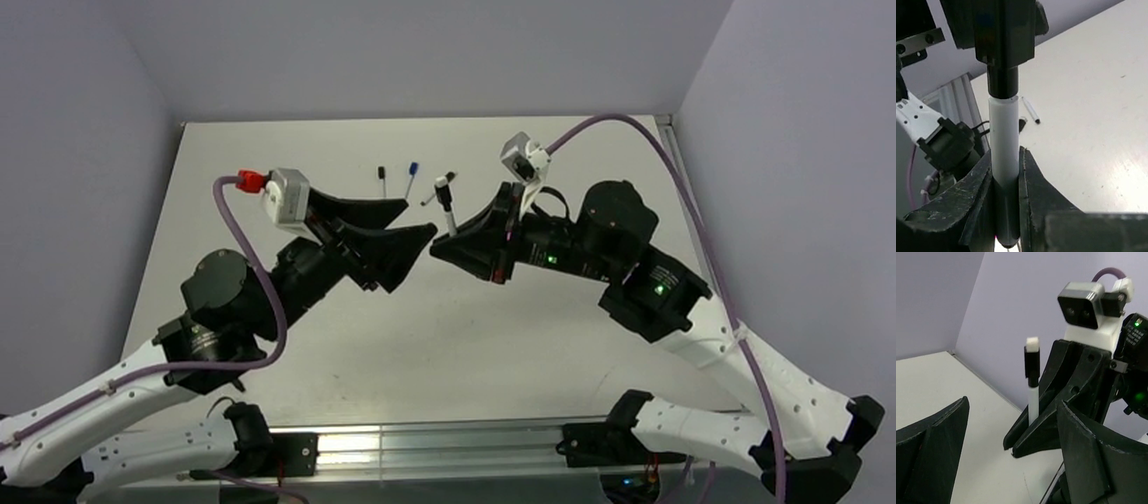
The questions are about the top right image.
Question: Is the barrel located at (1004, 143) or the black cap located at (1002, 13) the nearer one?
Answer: the black cap

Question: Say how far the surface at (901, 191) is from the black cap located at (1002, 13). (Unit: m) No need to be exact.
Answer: 0.68 metres

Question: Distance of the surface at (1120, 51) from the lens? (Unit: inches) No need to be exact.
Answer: 27 inches

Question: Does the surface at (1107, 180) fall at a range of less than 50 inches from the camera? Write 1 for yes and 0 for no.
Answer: 1

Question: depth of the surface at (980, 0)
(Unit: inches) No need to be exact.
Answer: 3 inches

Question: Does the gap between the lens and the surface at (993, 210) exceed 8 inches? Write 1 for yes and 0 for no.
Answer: 0

